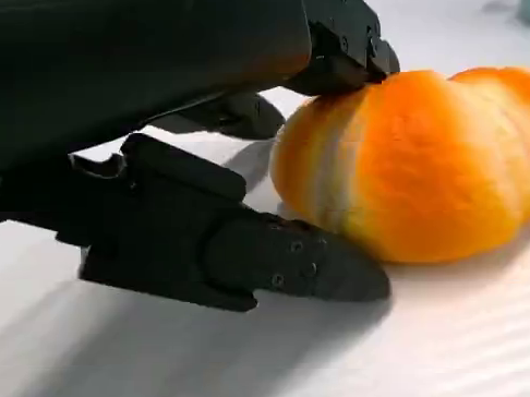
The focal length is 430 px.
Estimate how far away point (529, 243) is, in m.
0.127
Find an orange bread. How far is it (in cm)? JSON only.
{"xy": [426, 166], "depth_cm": 10.8}
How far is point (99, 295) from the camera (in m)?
0.145
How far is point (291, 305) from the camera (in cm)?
12.5
